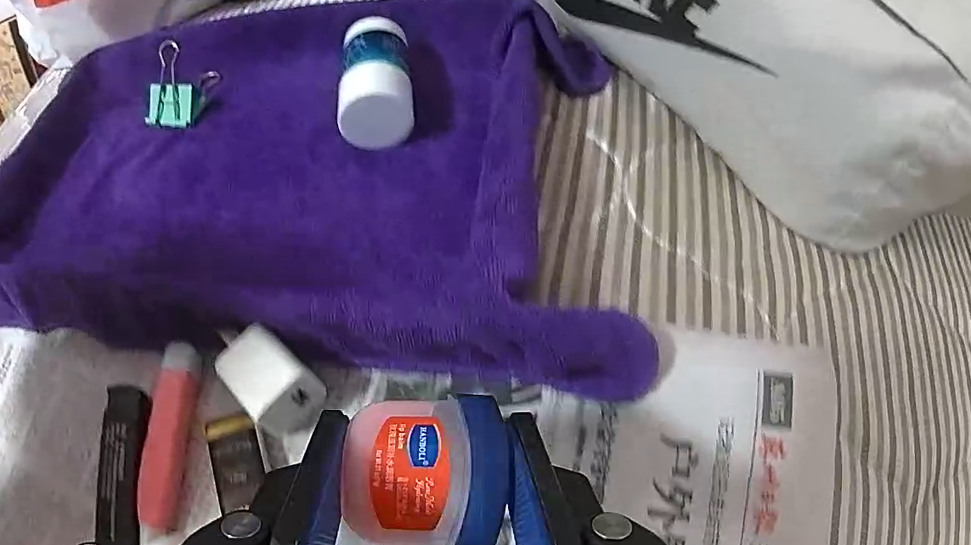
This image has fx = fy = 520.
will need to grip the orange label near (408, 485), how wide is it 1.6 centimetres
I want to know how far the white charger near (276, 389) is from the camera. 16.8 centimetres
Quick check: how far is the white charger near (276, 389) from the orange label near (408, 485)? 8.0 centimetres
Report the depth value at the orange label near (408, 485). 10.3 centimetres
